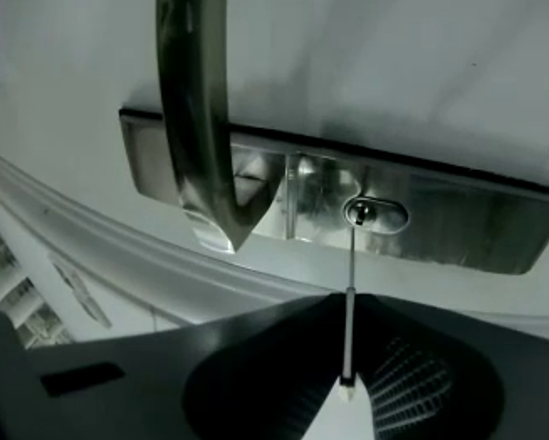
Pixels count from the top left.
Q1. What's nearer the camera in this picture, the plate @ 491,224 or the lever @ 190,81?
A1. The lever

Q2. Estimate how far from the lens the keyhole @ 375,214 is.
A2. Approximately 0.141 meters

Q3. Estimate how far from the lens pixel 224,111 is.
A3. Approximately 0.104 meters

Q4. Depth reading at pixel 346,26?
A4. Approximately 0.097 meters

Q5. Can you tell how far pixel 462,217 is from the camera?
A5. Approximately 0.120 meters

Q6. which one closer to camera, pixel 397,281 or pixel 403,244?
A6. Pixel 403,244

Q7. How far away from the viewer does pixel 529,316 sit?
A7. Approximately 0.154 meters

Q8. Length of the straight line joining the plate @ 491,224 and the keyhole @ 375,214?
A8. Approximately 0.072 meters

